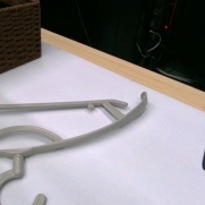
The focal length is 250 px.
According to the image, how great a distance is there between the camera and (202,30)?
1632mm

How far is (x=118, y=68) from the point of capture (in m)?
0.567

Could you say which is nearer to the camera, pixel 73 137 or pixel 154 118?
pixel 73 137

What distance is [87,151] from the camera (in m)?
0.331

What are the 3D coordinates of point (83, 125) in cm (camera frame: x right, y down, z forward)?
(-3.0, 3.4, 37.1)

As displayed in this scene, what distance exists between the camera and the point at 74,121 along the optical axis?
14.74 inches

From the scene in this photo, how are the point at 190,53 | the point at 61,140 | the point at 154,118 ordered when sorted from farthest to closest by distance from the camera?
the point at 190,53
the point at 154,118
the point at 61,140

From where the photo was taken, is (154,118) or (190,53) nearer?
(154,118)

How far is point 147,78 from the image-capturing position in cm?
54.3

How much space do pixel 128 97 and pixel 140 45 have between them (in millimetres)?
1384

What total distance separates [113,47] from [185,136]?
55.32 inches

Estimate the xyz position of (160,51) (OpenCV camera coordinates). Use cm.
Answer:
(40.5, -36.9, 187.3)

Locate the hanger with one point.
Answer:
(45, 134)

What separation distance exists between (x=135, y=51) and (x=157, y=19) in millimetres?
284

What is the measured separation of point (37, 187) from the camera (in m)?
0.276

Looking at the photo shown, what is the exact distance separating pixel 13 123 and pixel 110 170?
0.524 feet

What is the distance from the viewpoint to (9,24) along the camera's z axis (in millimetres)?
431

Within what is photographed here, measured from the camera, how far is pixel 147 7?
1679 millimetres
